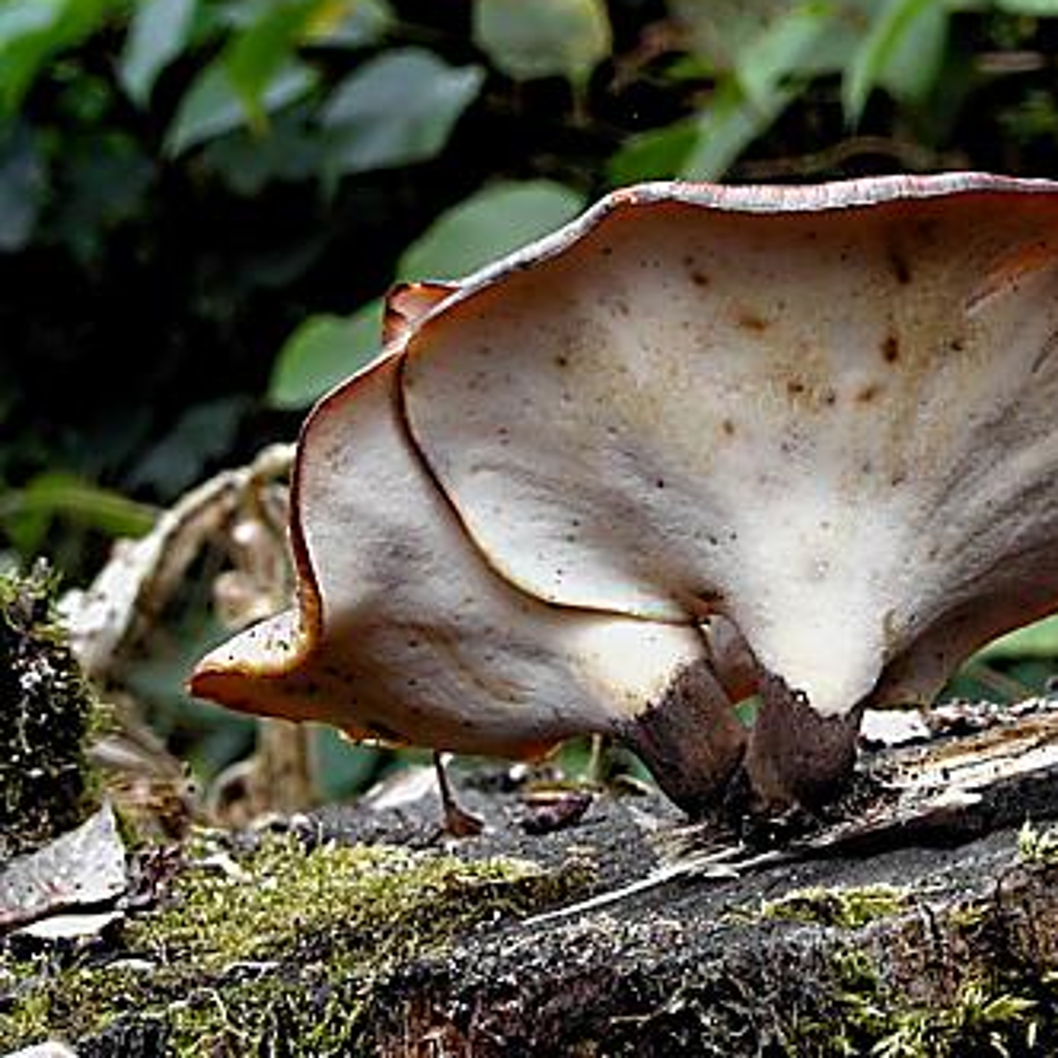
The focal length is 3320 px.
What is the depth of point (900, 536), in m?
0.355
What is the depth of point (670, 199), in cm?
32.8
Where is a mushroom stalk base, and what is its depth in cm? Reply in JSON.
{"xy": [689, 740], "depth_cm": 36.4}
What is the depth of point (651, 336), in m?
0.344
